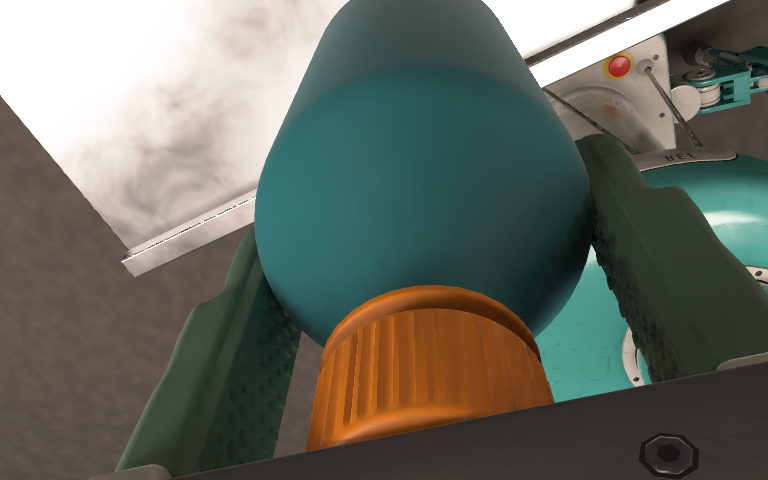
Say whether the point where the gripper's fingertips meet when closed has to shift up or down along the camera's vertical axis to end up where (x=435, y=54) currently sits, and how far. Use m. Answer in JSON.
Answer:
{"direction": "up", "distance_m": 0.029}

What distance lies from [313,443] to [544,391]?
0.093 ft

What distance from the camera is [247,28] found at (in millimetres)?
455

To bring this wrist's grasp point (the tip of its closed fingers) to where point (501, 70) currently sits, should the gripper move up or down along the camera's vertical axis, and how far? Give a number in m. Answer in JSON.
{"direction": "up", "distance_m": 0.026}

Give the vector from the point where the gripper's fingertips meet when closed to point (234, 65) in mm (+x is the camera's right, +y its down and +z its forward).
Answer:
(-119, -121, 317)

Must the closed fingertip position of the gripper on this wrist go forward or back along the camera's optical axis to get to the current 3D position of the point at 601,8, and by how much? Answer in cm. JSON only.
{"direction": "forward", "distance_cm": 28.9}

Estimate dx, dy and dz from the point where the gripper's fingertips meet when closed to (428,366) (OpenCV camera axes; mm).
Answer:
(-6, 19, -80)

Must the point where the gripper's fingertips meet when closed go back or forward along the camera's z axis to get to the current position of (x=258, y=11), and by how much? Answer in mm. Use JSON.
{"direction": "forward", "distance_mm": 297}

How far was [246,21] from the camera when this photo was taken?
0.453 meters

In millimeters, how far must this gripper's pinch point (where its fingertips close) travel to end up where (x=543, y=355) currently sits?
513

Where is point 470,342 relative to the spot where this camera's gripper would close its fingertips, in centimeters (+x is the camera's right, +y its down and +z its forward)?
(0.0, 1.7, -7.5)

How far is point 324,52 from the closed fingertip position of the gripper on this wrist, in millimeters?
47

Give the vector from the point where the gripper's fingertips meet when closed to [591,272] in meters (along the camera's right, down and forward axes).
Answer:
(0.174, 0.034, 0.428)

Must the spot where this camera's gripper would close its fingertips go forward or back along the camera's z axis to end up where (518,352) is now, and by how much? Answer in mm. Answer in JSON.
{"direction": "back", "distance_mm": 71}

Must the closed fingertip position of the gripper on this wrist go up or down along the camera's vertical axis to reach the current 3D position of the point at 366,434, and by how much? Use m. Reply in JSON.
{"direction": "down", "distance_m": 0.026}

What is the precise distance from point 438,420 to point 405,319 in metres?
0.017

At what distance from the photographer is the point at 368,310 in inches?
3.43

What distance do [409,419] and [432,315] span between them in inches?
0.65

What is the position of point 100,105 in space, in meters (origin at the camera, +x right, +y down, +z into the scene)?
(-0.213, -0.101, 0.488)

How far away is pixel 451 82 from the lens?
11.1cm
